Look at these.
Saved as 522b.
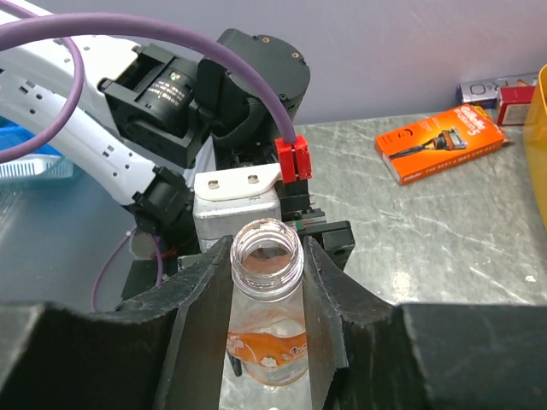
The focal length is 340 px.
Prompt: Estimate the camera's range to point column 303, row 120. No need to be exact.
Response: 73 cm

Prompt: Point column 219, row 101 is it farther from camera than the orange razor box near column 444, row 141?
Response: no

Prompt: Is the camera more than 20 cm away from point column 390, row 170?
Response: yes

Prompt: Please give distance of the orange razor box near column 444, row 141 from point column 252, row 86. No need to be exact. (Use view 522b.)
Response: 48 cm

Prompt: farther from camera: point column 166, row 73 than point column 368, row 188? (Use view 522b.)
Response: no

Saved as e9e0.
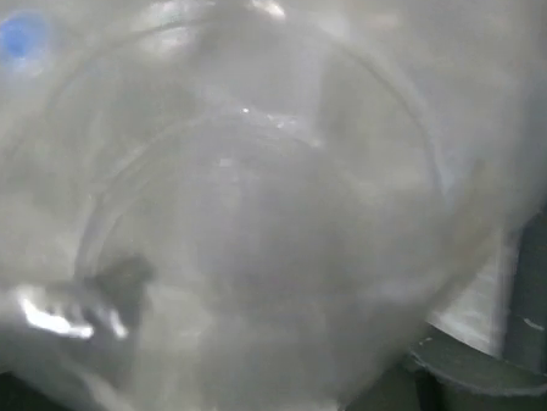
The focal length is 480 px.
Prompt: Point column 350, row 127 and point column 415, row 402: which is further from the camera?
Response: point column 350, row 127

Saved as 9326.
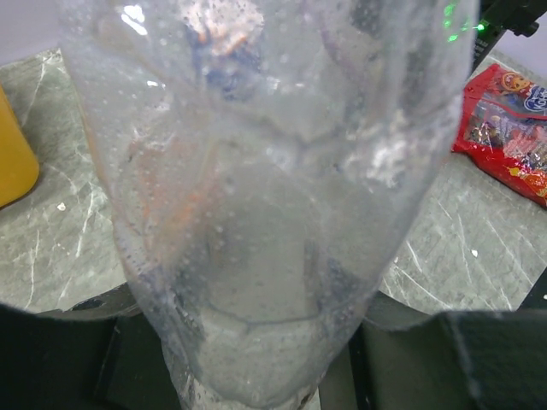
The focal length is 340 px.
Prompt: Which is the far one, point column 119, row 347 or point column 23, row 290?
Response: point column 23, row 290

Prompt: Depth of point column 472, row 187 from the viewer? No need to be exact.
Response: 47 cm

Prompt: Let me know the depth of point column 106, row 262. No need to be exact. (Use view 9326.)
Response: 36 cm

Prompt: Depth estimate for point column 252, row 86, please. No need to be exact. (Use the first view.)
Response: 18 cm

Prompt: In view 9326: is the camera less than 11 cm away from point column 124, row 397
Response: yes

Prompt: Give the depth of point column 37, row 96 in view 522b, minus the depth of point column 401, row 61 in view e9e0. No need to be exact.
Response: 13 cm

